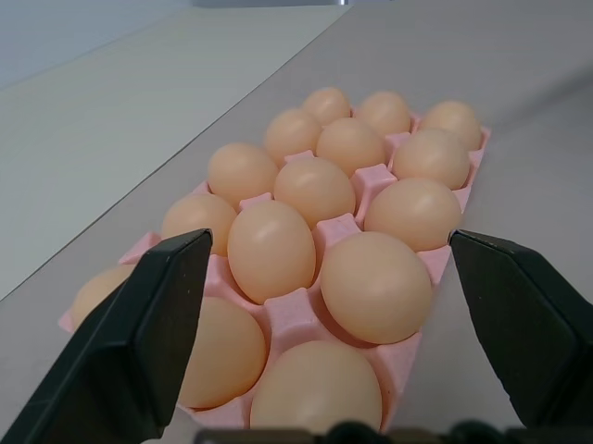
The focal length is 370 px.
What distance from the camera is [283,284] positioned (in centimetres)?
14.5

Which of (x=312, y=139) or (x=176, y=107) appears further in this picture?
(x=176, y=107)

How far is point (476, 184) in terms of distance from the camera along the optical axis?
230mm

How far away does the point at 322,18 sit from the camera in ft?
1.919

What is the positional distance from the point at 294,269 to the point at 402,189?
0.060 m

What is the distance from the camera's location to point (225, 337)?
123 millimetres

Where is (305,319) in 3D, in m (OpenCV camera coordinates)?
(0.003, 0.035, 0.132)

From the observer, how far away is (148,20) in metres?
0.695

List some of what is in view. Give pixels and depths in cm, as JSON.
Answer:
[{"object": "pale tan-orange egg", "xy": [271, 248], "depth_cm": 14.6}]

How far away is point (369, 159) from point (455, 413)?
0.414ft

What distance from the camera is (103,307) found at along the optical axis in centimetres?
6.5

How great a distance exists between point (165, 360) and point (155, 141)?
28.0 cm

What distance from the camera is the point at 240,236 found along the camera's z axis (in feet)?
0.488

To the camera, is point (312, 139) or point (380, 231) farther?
point (312, 139)

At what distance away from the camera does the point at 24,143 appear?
345 mm

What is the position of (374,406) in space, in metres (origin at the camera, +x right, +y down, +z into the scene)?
(0.024, 0.056, 0.110)

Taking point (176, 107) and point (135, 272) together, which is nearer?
point (135, 272)

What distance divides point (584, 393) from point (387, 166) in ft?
0.515
